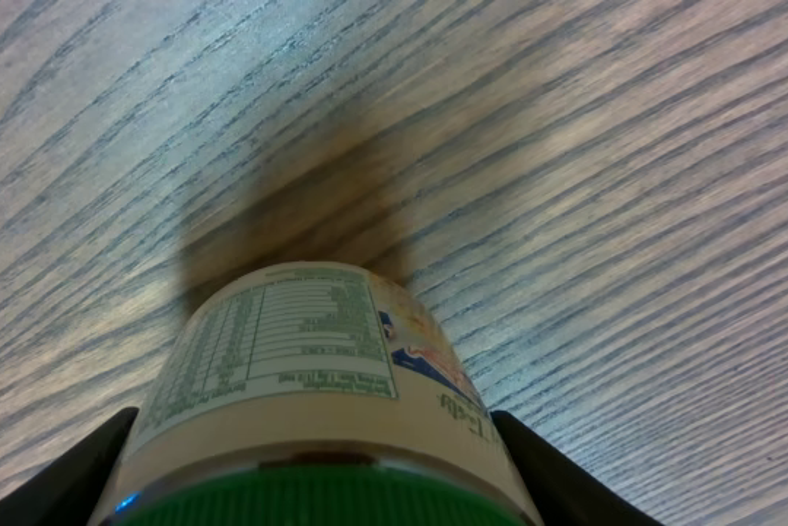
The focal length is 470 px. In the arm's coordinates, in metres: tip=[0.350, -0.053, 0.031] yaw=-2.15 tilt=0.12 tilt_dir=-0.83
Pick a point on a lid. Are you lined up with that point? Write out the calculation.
Lid: pixel (317, 496)
Going straight down, the gripper lands at: (323, 345)
Error right in the picture ≈ -0.002 m
Error up in the picture ≈ 0.020 m (as if seen from straight overhead; perspective puts the point's pixel below the landing spot)
Picture right, in the arm's axes = (cos(yaw), sin(yaw)) = (cos(-2.15), sin(-2.15)) = (-0.547, -0.837)
Picture up, in the arm's axes = (-sin(yaw), cos(yaw)) = (0.837, -0.547)
Move = error right × picture right + error up × picture up = -0.002 × (-0.547, -0.837) + 0.020 × (0.837, -0.547) = (0.018, -0.009) m
Target = tip + move = (0.350, -0.053) + (0.018, -0.009) = (0.368, -0.062) m
Distance to move = √(0.018² + (-0.009)²) = 0.02012 m
Lined up (within 0.02 m)? 0.02012 ≥ 0.02, so no
